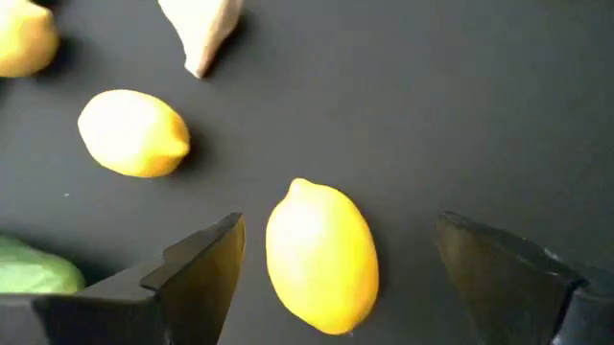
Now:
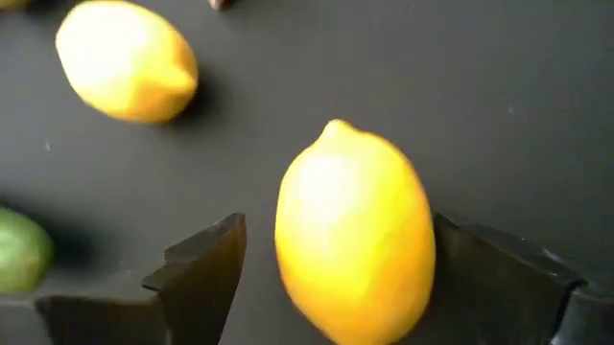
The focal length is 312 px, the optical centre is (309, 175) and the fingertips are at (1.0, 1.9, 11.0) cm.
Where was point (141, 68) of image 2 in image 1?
[148, 143]
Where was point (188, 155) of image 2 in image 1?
[188, 198]
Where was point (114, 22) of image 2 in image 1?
[124, 109]
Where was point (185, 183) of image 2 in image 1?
[187, 220]
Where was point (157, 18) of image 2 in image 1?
[157, 101]
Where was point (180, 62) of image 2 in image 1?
[177, 134]
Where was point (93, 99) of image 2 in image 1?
[110, 164]
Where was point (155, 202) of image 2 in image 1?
[164, 236]
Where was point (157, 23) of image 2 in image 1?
[158, 106]
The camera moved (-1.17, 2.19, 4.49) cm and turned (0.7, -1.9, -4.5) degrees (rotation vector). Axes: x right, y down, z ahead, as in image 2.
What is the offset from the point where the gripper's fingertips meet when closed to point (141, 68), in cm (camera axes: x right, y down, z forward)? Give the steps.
Match in image 1: (148, 143)
Lens distortion: small
Without the rotation = (148, 143) rotated by (-0.7, 1.9, 4.5) degrees = (164, 135)
Parallax in y = 135 - 68 = 67 px
Pixels from centre = 135 - 175 = -40 px
Depth = (focal length * move down - pixels from centre * move ahead) / parallax = (312 * 2.19 - (-40) * 4.49) / 67 = (683.28 - (-179.6)) / 67 = 862.88 / 67 = 12.9 cm
Right of the camera = (x - centre x) * depth / focal length = (141 - 309) * 12.9 / 312 = -6.9 cm
Down from the camera = (y - centre y) * depth / focal length = (68 - 175) * 12.9 / 312 = -4.4 cm
From the fingertips = (right, down, depth) - fingertips = (-6.9, -4.4, 12.9) - (1.0, 1.9, 11.0) = (-7.9, -6.3, 1.9) cm
Between the fingers? no
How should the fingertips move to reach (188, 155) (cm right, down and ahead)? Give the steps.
Match in image 1: (188, 198)
Lens distortion: small
Without the rotation = (188, 198) rotated by (-0.7, 1.9, 4.5) degrees = (198, 192)
Parallax in y = 192 - 155 = 37 px
Pixels from centre = 192 - 175 = 17 px
Depth = (focal length * move down - pixels from centre * move ahead) / parallax = (312 * 2.19 - 17 * 4.49) / 37 = (683.28 - 76.33) / 37 = 606.95 / 37 = 16.4 cm
Right of the camera = (x - centre x) * depth / focal length = (188 - 309) * 16.4 / 312 = -6.4 cm
Down from the camera = (y - centre y) * depth / focal length = (155 - 175) * 16.4 / 312 = -1.1 cm
From the fingertips = (right, down, depth) - fingertips = (-6.4, -1.1, 16.4) - (1.0, 1.9, 11.0) = (-7.4, -3.0, 5.4) cm
Between the fingers? no
